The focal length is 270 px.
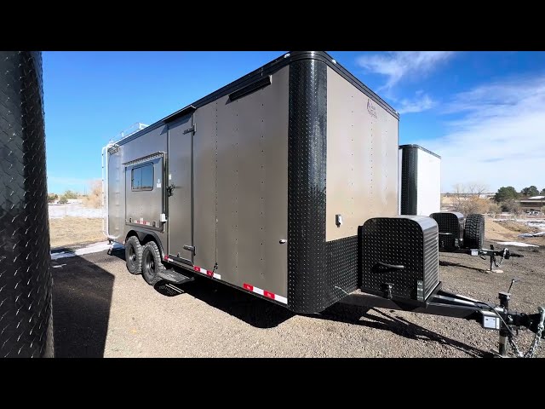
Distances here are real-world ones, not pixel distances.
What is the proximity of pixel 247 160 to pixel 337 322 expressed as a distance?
2649 mm

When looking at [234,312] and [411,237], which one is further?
[234,312]

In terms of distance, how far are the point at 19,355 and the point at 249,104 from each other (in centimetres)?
281

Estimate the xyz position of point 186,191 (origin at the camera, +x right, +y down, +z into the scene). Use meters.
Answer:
(-1.38, -0.21, 4.34)

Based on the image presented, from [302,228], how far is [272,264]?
58 centimetres

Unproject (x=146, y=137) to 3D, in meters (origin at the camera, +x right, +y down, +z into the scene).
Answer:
(-2.64, -1.39, 5.59)

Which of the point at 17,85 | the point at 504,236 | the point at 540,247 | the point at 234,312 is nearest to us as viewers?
the point at 17,85

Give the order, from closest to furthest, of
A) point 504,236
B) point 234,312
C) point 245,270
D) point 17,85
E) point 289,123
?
point 17,85, point 289,123, point 245,270, point 234,312, point 504,236

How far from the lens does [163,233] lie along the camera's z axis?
5090 mm

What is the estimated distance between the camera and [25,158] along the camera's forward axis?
1331 mm

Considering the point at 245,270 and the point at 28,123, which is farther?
the point at 245,270

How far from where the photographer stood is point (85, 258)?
27.7 ft

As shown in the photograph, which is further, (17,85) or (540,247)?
(540,247)

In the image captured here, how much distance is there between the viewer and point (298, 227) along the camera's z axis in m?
2.64

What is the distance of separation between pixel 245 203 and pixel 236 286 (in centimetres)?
105

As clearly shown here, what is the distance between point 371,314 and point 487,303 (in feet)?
5.10

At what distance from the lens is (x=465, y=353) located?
3.09 m

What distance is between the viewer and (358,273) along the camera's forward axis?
325 cm

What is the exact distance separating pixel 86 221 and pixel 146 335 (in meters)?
21.7

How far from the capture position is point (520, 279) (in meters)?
6.18

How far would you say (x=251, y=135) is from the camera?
3119mm

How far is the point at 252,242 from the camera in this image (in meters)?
3.11

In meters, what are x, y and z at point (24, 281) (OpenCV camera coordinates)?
(-1.19, 0.37, 1.29)
